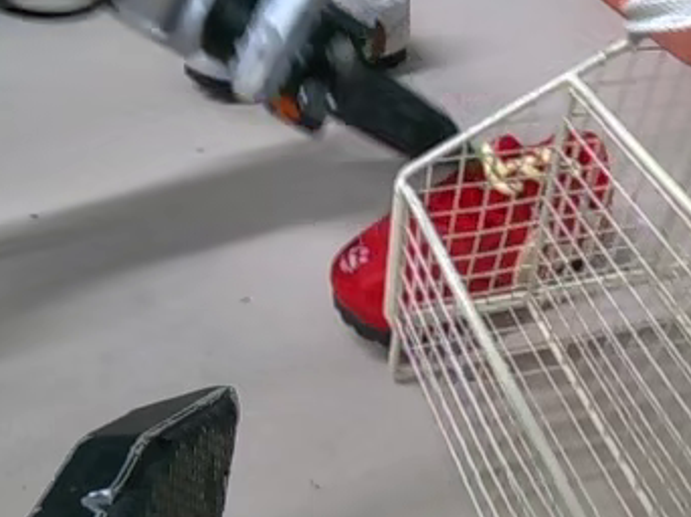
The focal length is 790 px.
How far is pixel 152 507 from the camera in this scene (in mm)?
75

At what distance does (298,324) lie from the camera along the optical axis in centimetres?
36.4

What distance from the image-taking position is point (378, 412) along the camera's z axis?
0.326 metres

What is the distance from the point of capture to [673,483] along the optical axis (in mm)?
295

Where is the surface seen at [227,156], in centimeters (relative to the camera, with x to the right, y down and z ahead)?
(-6.5, -5.5, 45.7)

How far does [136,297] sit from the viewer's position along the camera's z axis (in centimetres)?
37.5

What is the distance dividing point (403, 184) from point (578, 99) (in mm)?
67

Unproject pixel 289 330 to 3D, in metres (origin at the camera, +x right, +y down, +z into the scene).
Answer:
(-0.025, 0.033, 0.360)

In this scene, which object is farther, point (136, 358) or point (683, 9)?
point (136, 358)

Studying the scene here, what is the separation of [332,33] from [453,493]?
0.214 meters

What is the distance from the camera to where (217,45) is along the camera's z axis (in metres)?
0.380

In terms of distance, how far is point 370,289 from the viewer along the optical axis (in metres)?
0.332

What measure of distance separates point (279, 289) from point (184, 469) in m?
0.295

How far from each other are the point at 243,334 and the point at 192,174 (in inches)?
4.85

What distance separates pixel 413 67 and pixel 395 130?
16.9 centimetres

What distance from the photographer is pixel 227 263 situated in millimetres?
392

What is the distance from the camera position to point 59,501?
7.0cm

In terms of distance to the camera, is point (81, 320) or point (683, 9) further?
point (81, 320)

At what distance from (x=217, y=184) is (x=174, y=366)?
127mm

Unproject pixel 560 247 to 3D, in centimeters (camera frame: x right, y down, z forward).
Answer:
(9.4, -0.4, 33.8)
